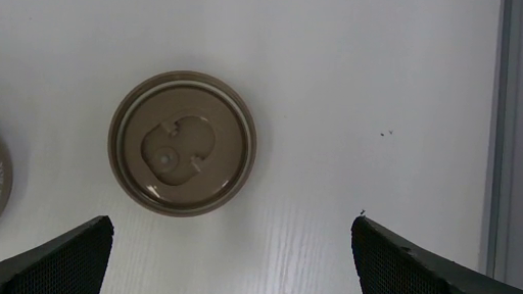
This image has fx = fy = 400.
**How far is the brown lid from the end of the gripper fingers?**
18.9 cm.

